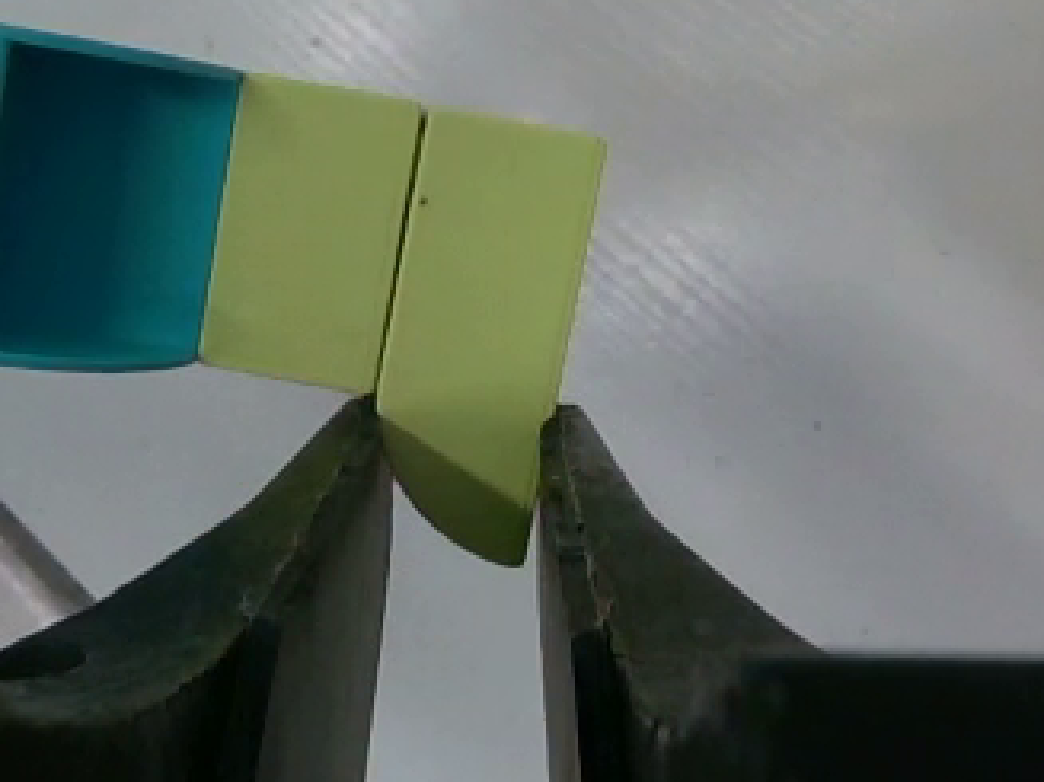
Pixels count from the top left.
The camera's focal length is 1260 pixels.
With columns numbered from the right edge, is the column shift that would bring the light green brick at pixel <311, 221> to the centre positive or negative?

Negative.

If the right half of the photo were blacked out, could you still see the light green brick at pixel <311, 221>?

Yes.

